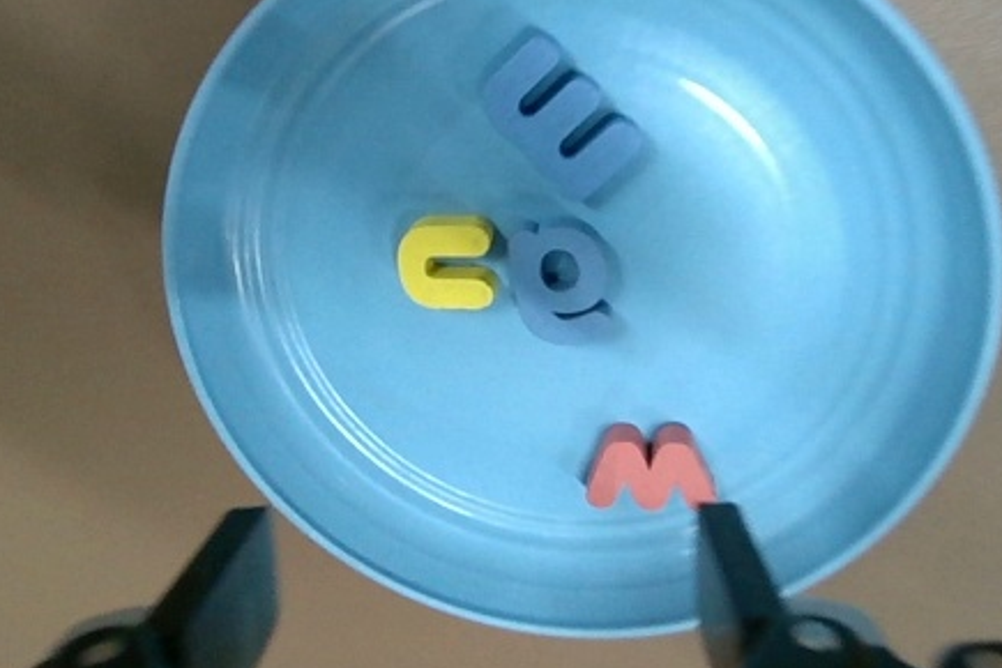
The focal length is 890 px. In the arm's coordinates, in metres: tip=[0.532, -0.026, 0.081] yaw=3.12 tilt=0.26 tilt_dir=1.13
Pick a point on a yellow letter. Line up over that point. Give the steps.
Yellow letter: at (434, 284)
Going straight down, the gripper lands at: (531, 333)
Gap right in the picture ≈ -0.024 m
Gap up in the picture ≈ 0.015 m
Picture right, in the arm's axes = (cos(yaw), sin(yaw)) = (cos(3.12), sin(3.12)) = (-1.000, 0.022)
Picture up, in the arm's axes = (-sin(yaw), cos(yaw)) = (-0.022, -1.000)
Move = gap right * picture right + gap up * picture up = -0.024 * (-1.000, 0.022) + 0.015 * (-0.022, -1.000) = (0.024, -0.016) m
Goal = tip + move = (0.532, -0.026) + (0.024, -0.016) = (0.556, -0.042) m
Distance to move = sqrt(0.024^2 + (-0.016)^2) = 0.029 m
Already lined up (within 0.02 m)? 0.029 >= 0.02, so no
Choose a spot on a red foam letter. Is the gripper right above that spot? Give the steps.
Red foam letter: at (623, 466)
Going straight down, the gripper lands at: (531, 333)
Gap right in the picture ≈ 0.025 m
Gap up in the picture ≈ -0.038 m
Picture right, in the arm's axes = (cos(yaw), sin(yaw)) = (cos(3.12), sin(3.12)) = (-1.000, 0.022)
Picture up, in the arm's axes = (-sin(yaw), cos(yaw)) = (-0.022, -1.000)
Move = gap right * picture right + gap up * picture up = 0.025 * (-1.000, 0.022) + (-0.038) * (-0.022, -1.000) = (-0.024, 0.039) m
Goal = tip + move = (0.532, -0.026) + (-0.024, 0.039) = (0.508, 0.013) m
Distance to move = sqrt((-0.024)^2 + 0.039^2) = 0.046 m
Lined up (within 0.02 m)? 0.046 >= 0.02, so no
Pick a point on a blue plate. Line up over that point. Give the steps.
Blue plate: at (802, 231)
Going straight down, the gripper lands at: (531, 333)
Gap right in the picture ≈ 0.066 m
Gap up in the picture ≈ 0.030 m
Picture right, in the arm's axes = (cos(yaw), sin(yaw)) = (cos(3.12), sin(3.12)) = (-1.000, 0.022)
Picture up, in the arm's axes = (-sin(yaw), cos(yaw)) = (-0.022, -1.000)
Move = gap right * picture right + gap up * picture up = 0.066 * (-1.000, 0.022) + 0.030 * (-0.022, -1.000) = (-0.067, -0.029) m
Goal = tip + move = (0.532, -0.026) + (-0.067, -0.029) = (0.465, -0.055) m
Distance to move = sqrt((-0.067)^2 + (-0.029)^2) = 0.073 m
Already lined up (within 0.02 m)? 0.073 >= 0.02, so no
